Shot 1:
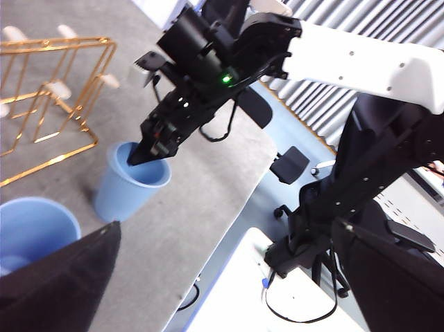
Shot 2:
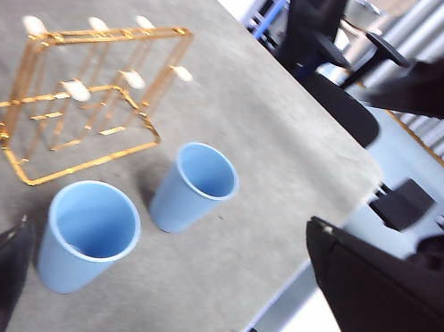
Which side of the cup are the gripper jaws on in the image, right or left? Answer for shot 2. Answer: Right
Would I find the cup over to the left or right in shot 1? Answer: Left
